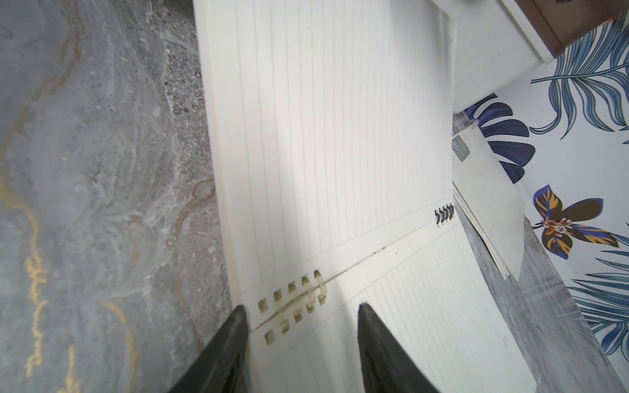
* **the lined page located at <328, 77> depth from viewpoint:** 13.0 cm.
* **L/R offset to the lined page located at <328, 77>:** Right by 1.2 cm.
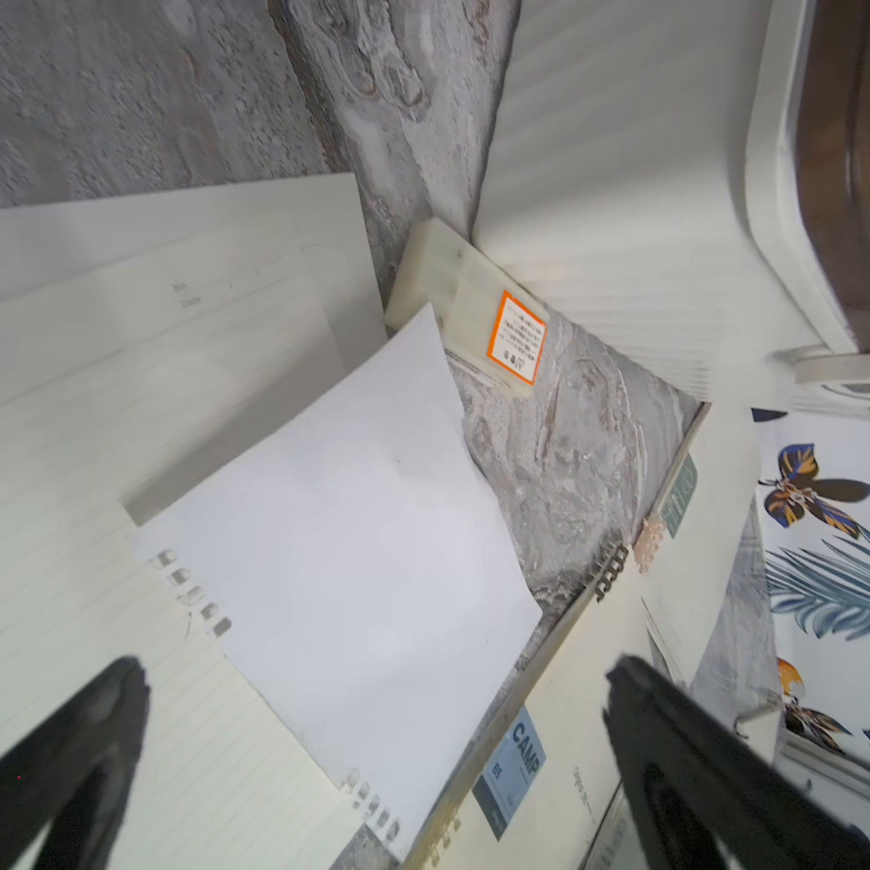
* **the blue CAMP label located at <510, 771> depth from viewpoint:** 29.9 cm.
* **L/R offset to the thin white page located at <346, 545>:** Left by 1.6 cm.
